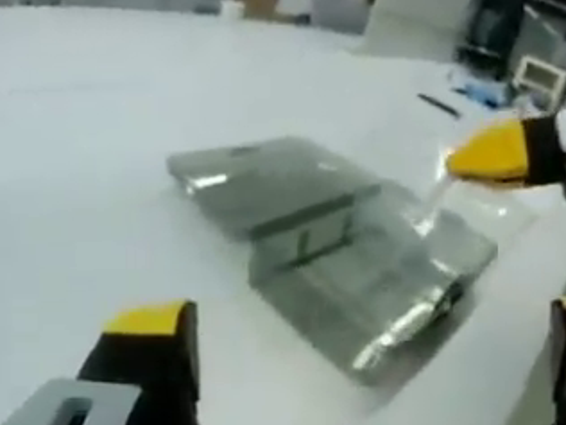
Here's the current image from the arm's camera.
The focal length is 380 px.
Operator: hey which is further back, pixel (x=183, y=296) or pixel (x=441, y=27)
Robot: Pixel (x=441, y=27)
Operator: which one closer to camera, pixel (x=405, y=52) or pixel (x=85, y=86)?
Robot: Pixel (x=85, y=86)
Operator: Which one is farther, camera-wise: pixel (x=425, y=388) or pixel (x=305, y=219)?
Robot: Pixel (x=305, y=219)
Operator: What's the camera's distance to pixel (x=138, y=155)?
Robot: Approximately 366mm
